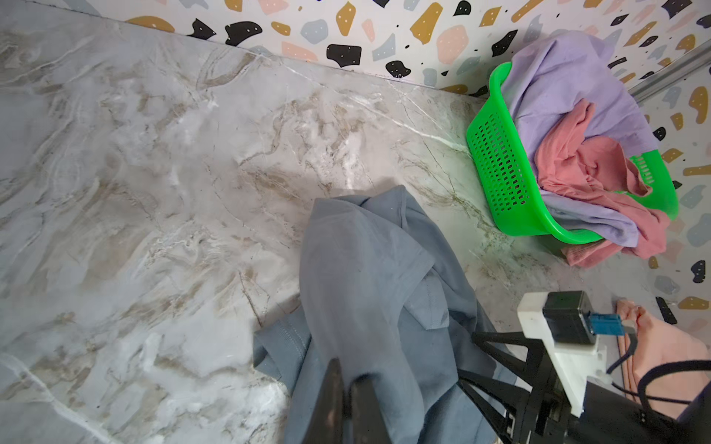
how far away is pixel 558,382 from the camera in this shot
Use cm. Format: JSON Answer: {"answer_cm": 22.3}
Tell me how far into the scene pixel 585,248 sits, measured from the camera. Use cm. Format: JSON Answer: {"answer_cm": 35.4}
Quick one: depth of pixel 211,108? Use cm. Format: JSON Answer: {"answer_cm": 30.0}
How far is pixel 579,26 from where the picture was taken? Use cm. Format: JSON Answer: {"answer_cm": 40.8}
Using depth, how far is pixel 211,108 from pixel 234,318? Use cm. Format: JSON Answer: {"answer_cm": 23.1}
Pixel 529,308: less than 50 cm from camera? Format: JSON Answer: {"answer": true}
